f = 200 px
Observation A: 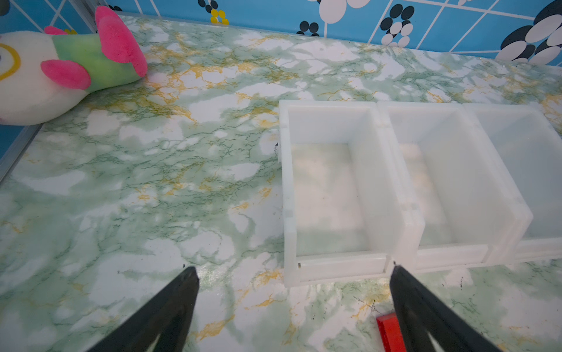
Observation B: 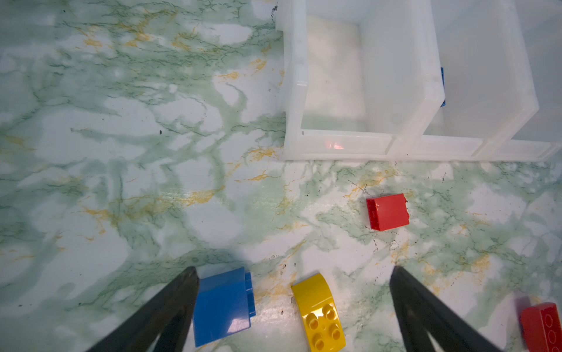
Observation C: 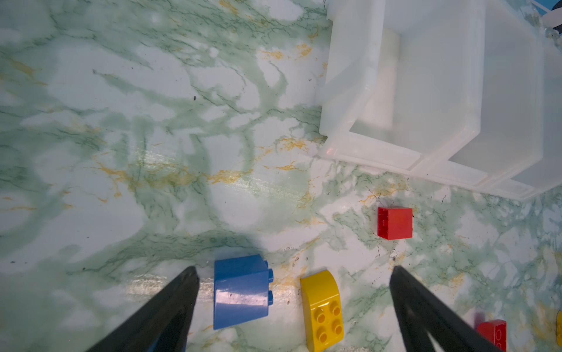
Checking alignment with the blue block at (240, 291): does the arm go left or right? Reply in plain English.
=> Confirmed: left.
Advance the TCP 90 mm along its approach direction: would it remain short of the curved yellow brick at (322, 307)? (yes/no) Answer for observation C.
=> no
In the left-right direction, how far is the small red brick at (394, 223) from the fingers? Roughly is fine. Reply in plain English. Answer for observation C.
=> For the small red brick at (394, 223): 117 mm right.
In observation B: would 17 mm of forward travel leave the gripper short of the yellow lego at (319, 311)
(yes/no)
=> yes
